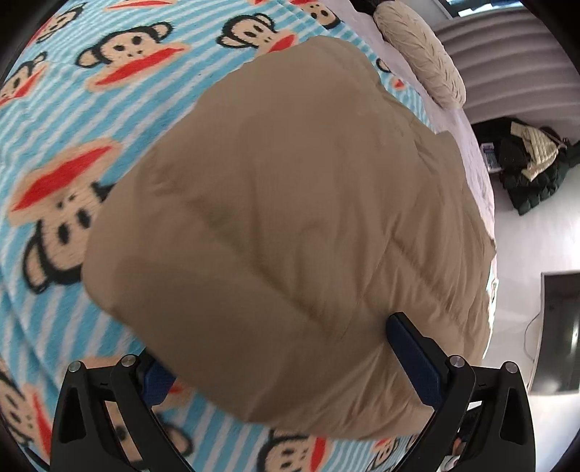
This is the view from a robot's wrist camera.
Q1. What's the distance from my viewpoint to the surface at (389,234)?
A) 7.0cm
B) 51.8cm
C) 26.6cm
D) 13.6cm
A1. D) 13.6cm

Q2. In this picture, how far from the camera is the surface at (323,231)?
A) 11.7cm
B) 7.5cm
A2. A) 11.7cm

Q3. Okay, the surface at (320,293) versus the surface at (353,158): which one's closer to the camera?
A) the surface at (353,158)
B) the surface at (320,293)
A3. B) the surface at (320,293)

Q4. Is the surface at (319,276) further away from the camera than the surface at (211,328)?
A) Yes
B) No
A4. A) Yes

Q5. How far does the camera sit from the surface at (249,362)?
A) 5.7cm
B) 24.9cm
C) 9.3cm
D) 15.2cm
A5. C) 9.3cm

Q6. Straight-line distance, the surface at (211,328) to the surface at (249,362)?
A) 3.9cm
B) 2.4cm
A6. B) 2.4cm

Q7. Distance of the surface at (353,158) relative to the surface at (319,276)?
A) 1.6cm
B) 3.6cm
C) 8.0cm
D) 17.5cm
A7. C) 8.0cm

Q8. Find the real distance, not the image one, between the surface at (320,293) and the surface at (323,231).
A) 1.6cm
B) 6.3cm
C) 0.8cm
D) 3.2cm
A8. D) 3.2cm

